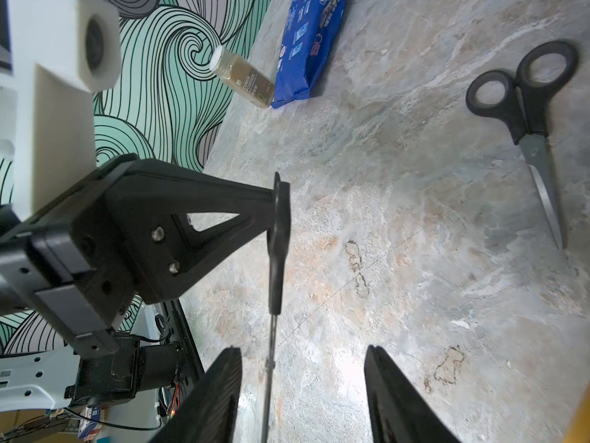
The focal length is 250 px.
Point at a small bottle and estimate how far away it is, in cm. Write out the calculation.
Pixel: (238, 74)
Endpoints: (233, 89), (251, 65)
Apparent span = √((251 - 233)² + (89 - 65)²) = 30 px
True span ≈ 4.6 cm
Depth = focal length · true span / apparent span = 250 · 4.6 / 30 = 38.3 cm
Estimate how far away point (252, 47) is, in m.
0.551
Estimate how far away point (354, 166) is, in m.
0.272
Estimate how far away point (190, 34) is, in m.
0.527
